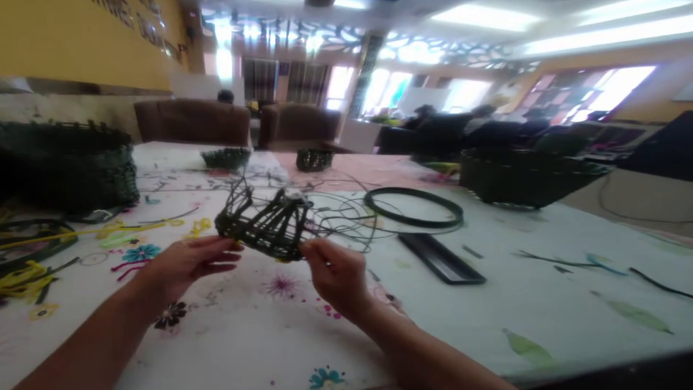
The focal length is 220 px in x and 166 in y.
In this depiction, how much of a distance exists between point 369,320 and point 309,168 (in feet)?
2.637

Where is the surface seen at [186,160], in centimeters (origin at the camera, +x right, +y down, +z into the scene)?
(-65.9, -20.0, 79.8)

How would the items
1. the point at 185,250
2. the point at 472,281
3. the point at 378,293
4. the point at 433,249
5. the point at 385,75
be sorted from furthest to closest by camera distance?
the point at 385,75 → the point at 433,249 → the point at 472,281 → the point at 378,293 → the point at 185,250

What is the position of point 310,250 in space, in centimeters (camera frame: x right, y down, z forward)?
(-4.1, 8.6, 25.7)

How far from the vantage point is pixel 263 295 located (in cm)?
30.6

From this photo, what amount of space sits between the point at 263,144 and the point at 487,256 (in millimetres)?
1565

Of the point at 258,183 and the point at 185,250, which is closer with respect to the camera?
the point at 185,250

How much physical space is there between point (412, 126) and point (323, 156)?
3240 millimetres

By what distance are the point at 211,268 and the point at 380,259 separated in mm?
333

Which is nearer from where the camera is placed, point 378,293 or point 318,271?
point 318,271

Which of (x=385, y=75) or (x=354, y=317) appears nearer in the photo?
(x=354, y=317)

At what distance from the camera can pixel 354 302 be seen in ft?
0.834

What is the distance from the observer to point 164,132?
3.824 feet

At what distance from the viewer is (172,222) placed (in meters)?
0.411

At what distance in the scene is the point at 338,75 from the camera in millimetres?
5298

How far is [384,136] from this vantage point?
12.500 ft

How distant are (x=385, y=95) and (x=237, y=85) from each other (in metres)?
3.699

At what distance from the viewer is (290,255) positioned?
0.857 ft

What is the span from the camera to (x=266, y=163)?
973mm

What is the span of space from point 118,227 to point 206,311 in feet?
1.079

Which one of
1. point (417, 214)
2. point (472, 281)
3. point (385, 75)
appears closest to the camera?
point (472, 281)

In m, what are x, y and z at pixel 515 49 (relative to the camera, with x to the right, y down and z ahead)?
(3.072, -3.749, 6.029)

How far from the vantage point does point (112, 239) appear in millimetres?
312
